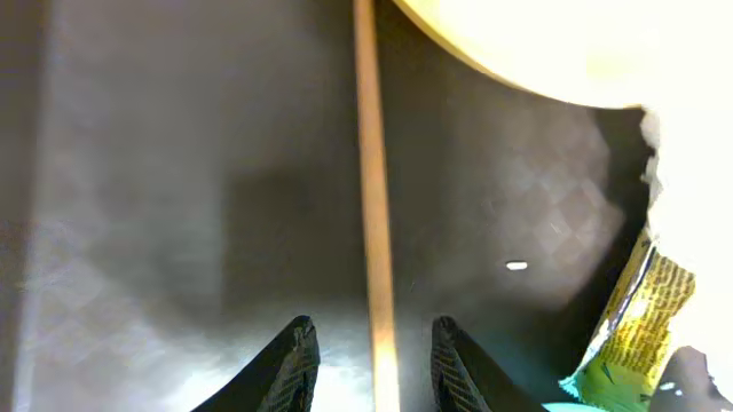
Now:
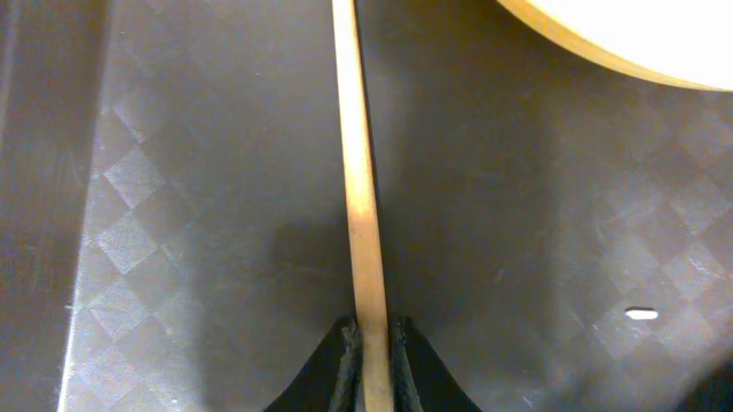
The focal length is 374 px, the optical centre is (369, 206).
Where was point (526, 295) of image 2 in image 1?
[434, 255]
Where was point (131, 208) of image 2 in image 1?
[88, 191]
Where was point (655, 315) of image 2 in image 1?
[526, 265]
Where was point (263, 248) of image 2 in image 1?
[218, 224]
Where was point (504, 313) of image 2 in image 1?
[418, 269]
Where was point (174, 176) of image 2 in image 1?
[130, 162]
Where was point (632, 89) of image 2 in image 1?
[513, 94]
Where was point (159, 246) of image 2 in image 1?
[119, 225]
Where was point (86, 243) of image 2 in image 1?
[42, 224]
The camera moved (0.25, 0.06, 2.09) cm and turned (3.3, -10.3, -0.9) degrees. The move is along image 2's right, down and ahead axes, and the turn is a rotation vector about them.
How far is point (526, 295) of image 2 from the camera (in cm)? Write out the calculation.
Match in image 1: (434, 255)
Lens distortion: small
Without the rotation = (434, 255) rotated by (-3.3, 10.3, 0.9) degrees = (506, 282)
Disparity in x = 506 − 526 = -20 px
Pixels from centre = 506 − 369 = 137 px
Depth = (focal length × move right − pixels from centre × move ahead) ÷ disparity = (374 × 0.25 − 137 × 2.09) ÷ (-20) = (93.5 − 286.33) ÷ (-20) = -192.83 ÷ (-20) = 9.6 cm
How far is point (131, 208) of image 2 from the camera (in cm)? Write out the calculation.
Match in image 1: (88, 191)
Lens distortion: small
Without the rotation = (88, 191) rotated by (-3.3, 10.3, 0.9) degrees = (182, 210)
Disparity in x = 182 − 131 = 51 px
Pixels from centre = 182 − 369 = -187 px
Depth = (focal length × move right − pixels from centre × move ahead) ÷ disparity = (374 × 0.25 − (-187) × 2.09) ÷ 51 = (93.5 − (-390.83)) ÷ 51 = 484.33 ÷ 51 = 9.5 cm
